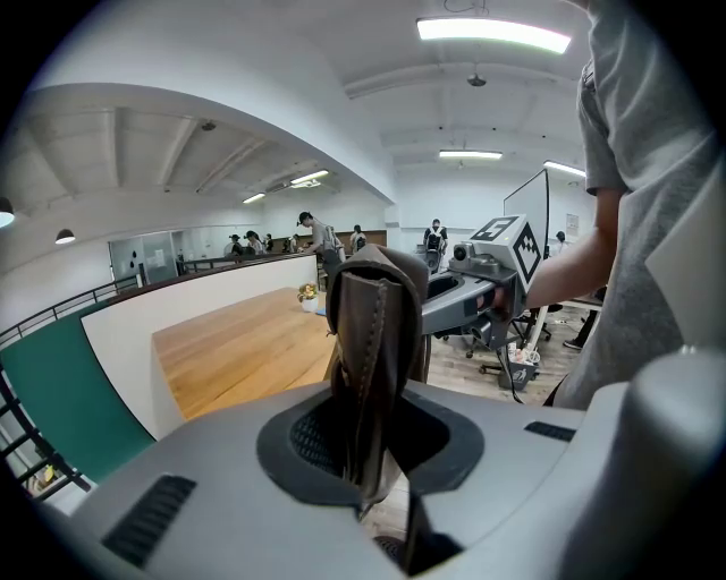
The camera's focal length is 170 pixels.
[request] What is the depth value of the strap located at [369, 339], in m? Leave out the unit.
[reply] 0.071
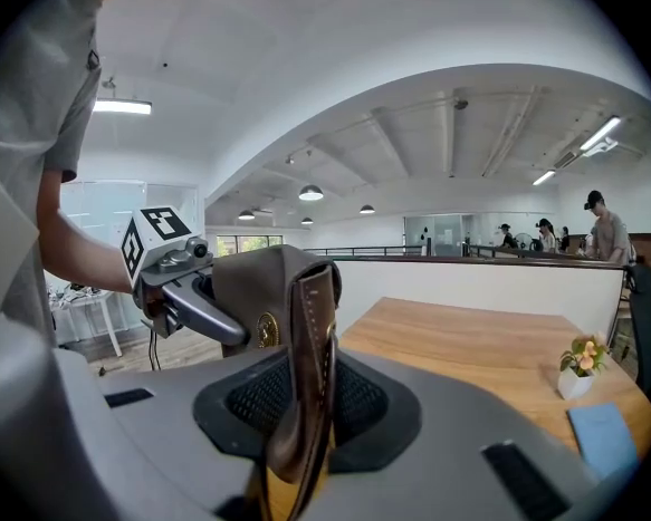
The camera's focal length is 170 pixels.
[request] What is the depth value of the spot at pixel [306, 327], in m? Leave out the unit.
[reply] 0.091
